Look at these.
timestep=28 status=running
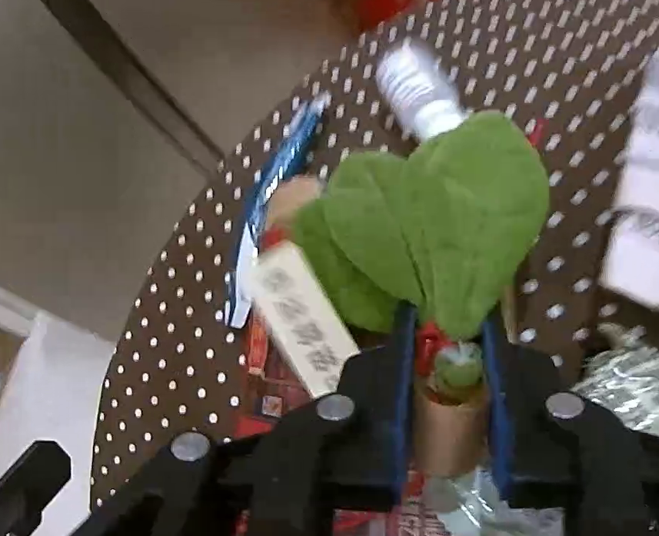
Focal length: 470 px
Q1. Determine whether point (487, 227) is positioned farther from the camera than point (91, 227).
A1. nope

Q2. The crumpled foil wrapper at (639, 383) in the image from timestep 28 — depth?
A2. approx. 10.0 centimetres

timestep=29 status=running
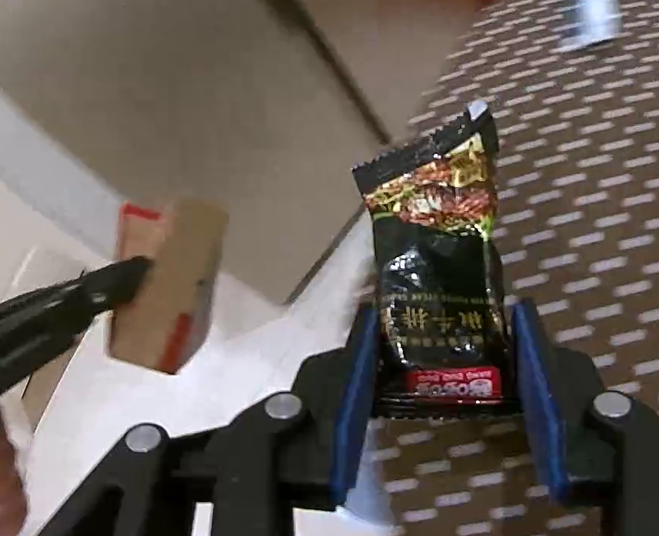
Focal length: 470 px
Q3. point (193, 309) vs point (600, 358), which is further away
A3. point (193, 309)

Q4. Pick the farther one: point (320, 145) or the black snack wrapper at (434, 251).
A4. point (320, 145)

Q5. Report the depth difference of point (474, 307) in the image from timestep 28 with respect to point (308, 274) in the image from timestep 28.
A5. approx. -3.1 centimetres

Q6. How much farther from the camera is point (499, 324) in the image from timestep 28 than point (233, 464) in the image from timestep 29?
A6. 2.9 centimetres

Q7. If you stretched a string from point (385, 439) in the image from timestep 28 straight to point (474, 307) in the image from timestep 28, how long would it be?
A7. approx. 4.0 centimetres

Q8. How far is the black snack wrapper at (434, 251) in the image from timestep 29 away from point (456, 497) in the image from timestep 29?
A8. approx. 7.6 centimetres

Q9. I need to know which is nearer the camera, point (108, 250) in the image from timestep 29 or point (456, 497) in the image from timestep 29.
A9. point (456, 497) in the image from timestep 29

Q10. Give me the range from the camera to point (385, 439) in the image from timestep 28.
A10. approx. 8.0 centimetres

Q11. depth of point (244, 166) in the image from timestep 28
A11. approx. 21.9 centimetres

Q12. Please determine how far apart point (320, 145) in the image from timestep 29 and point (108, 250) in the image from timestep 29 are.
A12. approx. 97.0 centimetres

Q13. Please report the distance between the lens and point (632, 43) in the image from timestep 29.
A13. approx. 15.7 centimetres

